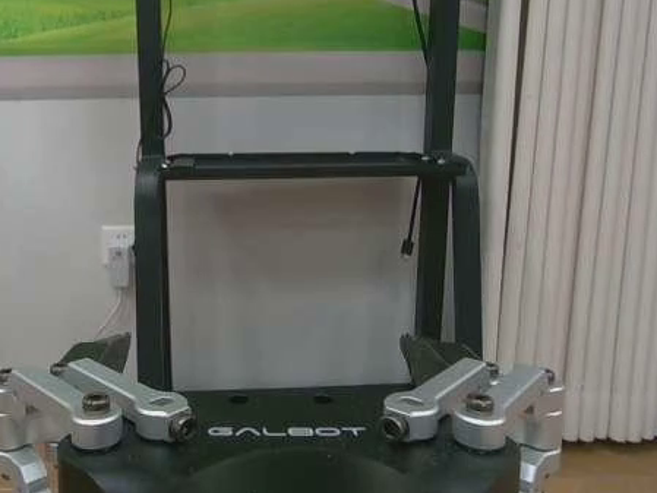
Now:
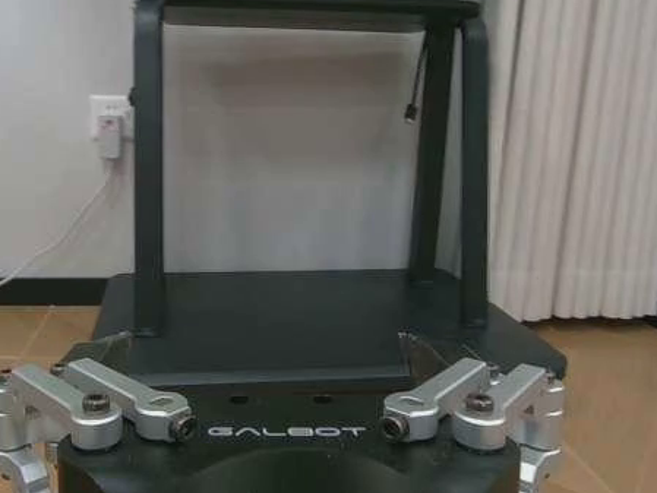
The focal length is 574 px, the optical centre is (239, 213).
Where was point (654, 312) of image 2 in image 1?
out of view
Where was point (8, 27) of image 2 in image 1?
[23, 165]
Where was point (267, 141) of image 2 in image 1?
[270, 263]
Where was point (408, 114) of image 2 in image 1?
[405, 249]
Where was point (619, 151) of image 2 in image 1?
[619, 279]
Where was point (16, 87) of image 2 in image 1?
[32, 219]
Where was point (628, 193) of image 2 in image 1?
[630, 319]
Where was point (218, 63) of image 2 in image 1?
[221, 193]
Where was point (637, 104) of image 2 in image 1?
[635, 234]
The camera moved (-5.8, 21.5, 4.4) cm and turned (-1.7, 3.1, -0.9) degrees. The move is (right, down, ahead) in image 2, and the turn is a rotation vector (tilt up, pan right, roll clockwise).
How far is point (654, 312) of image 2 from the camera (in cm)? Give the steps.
Match in image 1: out of view, so can't triangulate
Depth: about 111.9 cm
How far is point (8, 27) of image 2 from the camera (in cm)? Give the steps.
Match in image 1: (23, 165)
Lens distortion: small
Corrected for the turn = (23, 165) rotated by (1.7, -3.1, 0.9) degrees = (-13, 143)
Parallax in y = 143 - 27 = 116 px
Pixels from centre = 143 - 213 = -70 px
Depth = (focal length * move down - pixels from centre * move ahead) / parallax = (574 * 21.5 - (-70) * 4.4) / 116 = (12341 - (-308)) / 116 = 12649 / 116 = 109.0 cm
